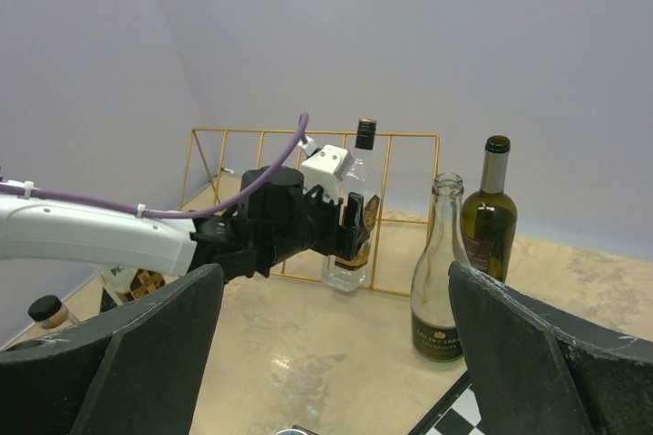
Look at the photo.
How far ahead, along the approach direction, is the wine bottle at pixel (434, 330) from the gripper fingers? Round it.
Looks like 16 cm.
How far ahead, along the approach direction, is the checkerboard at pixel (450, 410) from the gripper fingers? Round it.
Looks like 9 cm.
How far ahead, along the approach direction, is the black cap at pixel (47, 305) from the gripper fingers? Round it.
Looks like 13 cm.
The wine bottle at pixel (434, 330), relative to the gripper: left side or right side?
right
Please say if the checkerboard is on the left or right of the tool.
Confirmed: right.
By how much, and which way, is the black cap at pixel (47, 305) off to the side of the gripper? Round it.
30 cm left, more or less.
